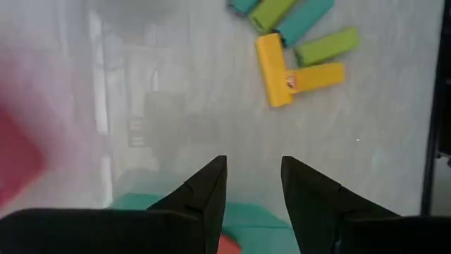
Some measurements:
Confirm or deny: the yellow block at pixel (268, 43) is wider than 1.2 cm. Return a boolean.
true
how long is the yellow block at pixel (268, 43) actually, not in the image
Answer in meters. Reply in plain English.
The true length of the yellow block at pixel (268, 43), not its pixel size, is 0.074 m.
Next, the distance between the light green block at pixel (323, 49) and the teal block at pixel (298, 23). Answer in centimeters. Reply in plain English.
Straight-line distance, the light green block at pixel (323, 49) to the teal block at pixel (298, 23): 4.0 cm.
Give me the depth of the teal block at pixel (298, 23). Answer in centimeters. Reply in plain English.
Seen from the camera, the teal block at pixel (298, 23) lies at a depth of 23.9 cm.
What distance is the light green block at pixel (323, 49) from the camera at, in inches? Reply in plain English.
Relative to the camera, the light green block at pixel (323, 49) sits at a depth of 9.9 in.
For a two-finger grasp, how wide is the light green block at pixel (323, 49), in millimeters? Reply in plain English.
In reality, the light green block at pixel (323, 49) is 23 mm wide.
